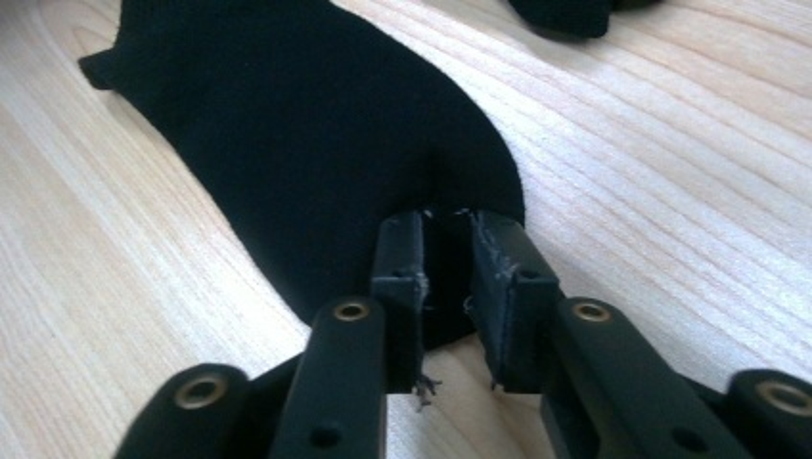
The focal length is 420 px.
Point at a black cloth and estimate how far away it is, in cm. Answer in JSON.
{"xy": [326, 132], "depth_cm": 12.4}
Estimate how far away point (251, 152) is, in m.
0.132
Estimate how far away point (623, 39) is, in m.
0.126
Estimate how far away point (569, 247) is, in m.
0.109
